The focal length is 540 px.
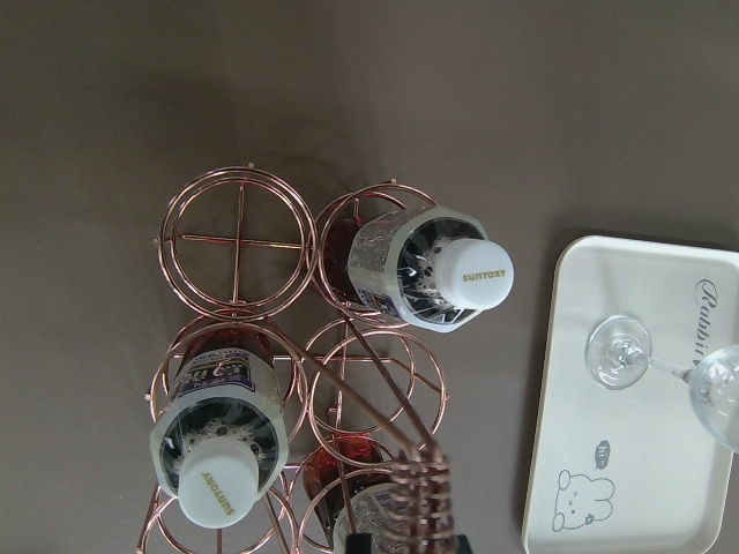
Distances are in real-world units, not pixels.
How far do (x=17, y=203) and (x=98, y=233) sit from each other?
5.5cm

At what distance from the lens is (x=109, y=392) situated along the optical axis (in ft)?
1.307

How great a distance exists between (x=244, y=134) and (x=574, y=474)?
0.419m

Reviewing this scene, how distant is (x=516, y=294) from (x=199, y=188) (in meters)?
0.277

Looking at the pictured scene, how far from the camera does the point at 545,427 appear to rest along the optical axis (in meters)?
0.488

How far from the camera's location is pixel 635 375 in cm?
50.3

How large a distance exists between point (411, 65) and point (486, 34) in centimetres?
7.1

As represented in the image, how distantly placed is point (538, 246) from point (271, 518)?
1.048ft

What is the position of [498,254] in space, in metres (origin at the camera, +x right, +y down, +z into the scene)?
(0.054, -0.011, 0.227)

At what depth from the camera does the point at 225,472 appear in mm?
211

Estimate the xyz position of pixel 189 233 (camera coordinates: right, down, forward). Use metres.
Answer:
(-0.135, -0.035, 0.402)

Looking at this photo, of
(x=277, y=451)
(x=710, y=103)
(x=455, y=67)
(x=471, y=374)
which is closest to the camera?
(x=277, y=451)

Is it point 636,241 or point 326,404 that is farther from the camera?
point 636,241

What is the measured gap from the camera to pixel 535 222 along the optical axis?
1.535 feet

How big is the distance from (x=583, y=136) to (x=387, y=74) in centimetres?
18.3

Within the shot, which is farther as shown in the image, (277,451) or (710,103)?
(710,103)

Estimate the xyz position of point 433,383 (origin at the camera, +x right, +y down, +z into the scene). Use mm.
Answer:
(54, 88, 458)

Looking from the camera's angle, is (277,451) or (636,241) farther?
(636,241)

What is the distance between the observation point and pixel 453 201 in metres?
0.448

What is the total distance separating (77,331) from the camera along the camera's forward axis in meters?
0.390

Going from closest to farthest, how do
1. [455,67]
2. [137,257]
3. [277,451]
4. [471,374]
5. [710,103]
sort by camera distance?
[277,451] < [137,257] < [455,67] < [471,374] < [710,103]

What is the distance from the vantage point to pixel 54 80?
0.371 meters

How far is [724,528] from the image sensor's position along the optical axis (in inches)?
21.71
